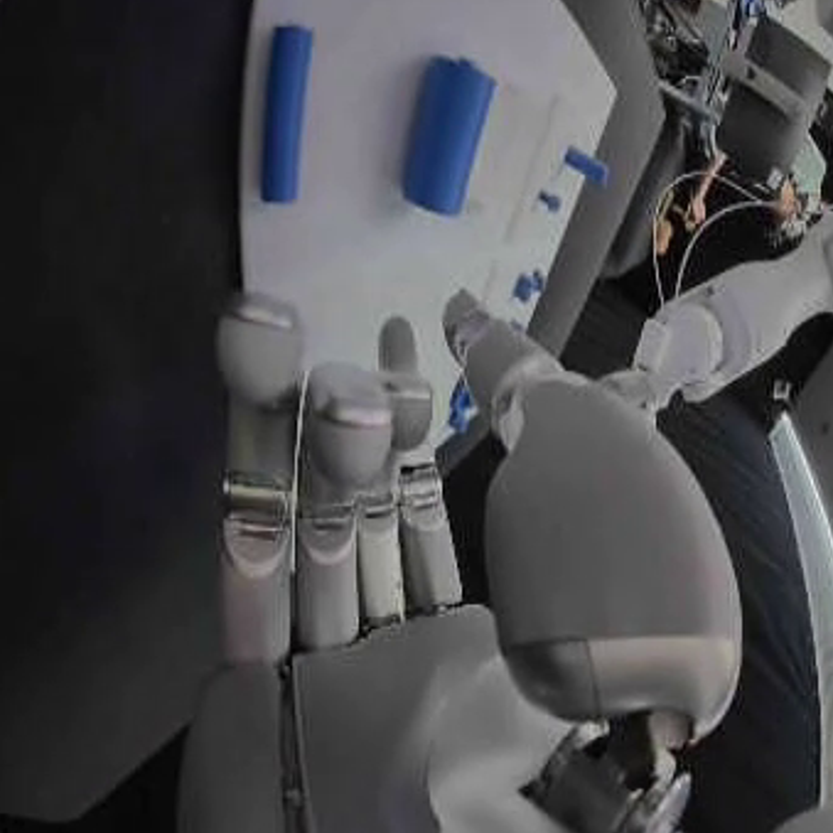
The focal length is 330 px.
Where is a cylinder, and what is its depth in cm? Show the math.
Location: (450, 133)
Endpoints: (423, 210), (464, 61)
Size in the image = √((464 - 423)² + (210 - 61)²) = 155 px
True size ≈ 6.0 cm
Distance from the camera = focal length · true size / size in the image = 330 · 6.0 / 155 = 12.8 cm
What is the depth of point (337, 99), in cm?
10.4
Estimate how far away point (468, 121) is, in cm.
12.7
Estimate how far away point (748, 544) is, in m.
1.28
